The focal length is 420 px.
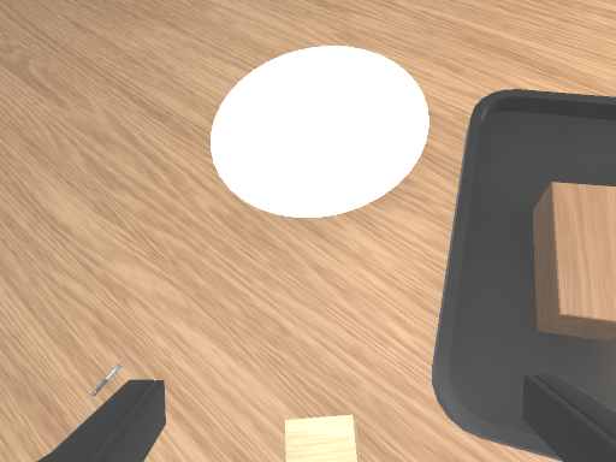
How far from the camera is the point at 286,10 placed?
42.5 centimetres

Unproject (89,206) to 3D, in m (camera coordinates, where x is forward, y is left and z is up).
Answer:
(0.346, 0.182, 0.021)

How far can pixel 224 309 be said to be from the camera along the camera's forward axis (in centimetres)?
28.6

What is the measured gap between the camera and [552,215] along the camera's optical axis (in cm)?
24.1

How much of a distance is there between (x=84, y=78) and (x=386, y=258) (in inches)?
14.11

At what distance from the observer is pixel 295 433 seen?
212 mm

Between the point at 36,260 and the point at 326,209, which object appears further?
the point at 36,260

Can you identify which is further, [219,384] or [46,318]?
[46,318]

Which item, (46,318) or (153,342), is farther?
(46,318)

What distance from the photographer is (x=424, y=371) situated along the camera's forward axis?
0.816ft

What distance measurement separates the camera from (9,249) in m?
0.34

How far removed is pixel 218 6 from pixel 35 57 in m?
0.21

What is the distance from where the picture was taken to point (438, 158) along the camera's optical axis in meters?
0.32

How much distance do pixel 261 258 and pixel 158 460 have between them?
0.14 meters

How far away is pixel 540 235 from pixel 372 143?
0.14m

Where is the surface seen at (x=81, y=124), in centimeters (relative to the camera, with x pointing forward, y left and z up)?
(39.3, 21.4, 10.1)

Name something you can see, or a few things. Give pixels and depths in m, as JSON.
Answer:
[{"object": "block", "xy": [321, 439], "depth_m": 0.209}, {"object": "bolt", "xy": [106, 379], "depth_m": 0.273}, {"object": "tray", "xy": [504, 261], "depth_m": 0.269}, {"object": "plate", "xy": [319, 131], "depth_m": 0.340}]

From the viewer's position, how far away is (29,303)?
312 millimetres
